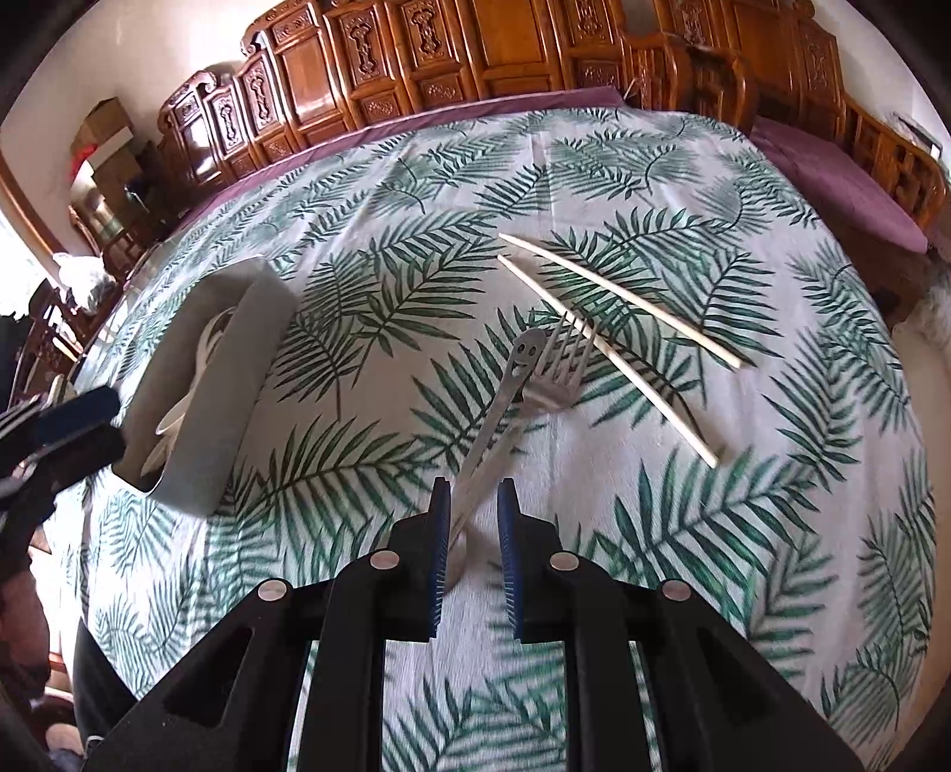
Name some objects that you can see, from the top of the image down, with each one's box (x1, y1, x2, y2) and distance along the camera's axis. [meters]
wooden chopstick: [498, 232, 743, 369]; 0.183 m
wooden chopstick: [497, 255, 718, 468]; 0.165 m
cardboard box: [112, 258, 297, 517]; 0.179 m
white plastic spoon: [156, 308, 235, 435]; 0.262 m
metal fork: [446, 312, 597, 589]; 0.190 m

